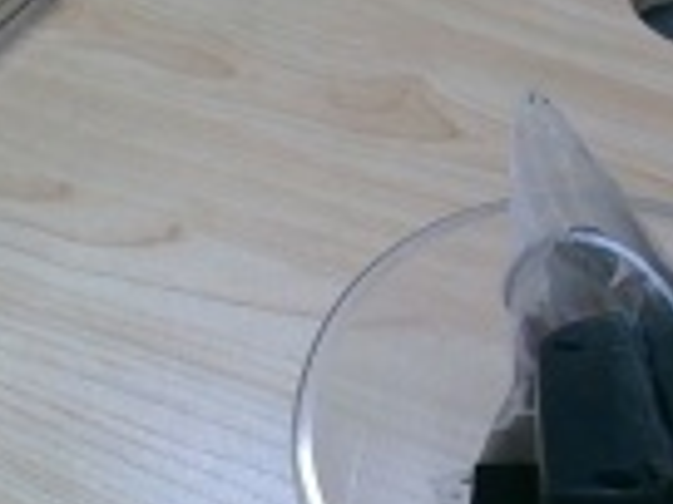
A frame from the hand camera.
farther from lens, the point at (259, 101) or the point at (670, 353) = point at (259, 101)
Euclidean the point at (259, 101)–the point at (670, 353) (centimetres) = 20.7
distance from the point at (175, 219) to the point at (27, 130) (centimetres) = 5.3
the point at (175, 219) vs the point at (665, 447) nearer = point at (665, 447)
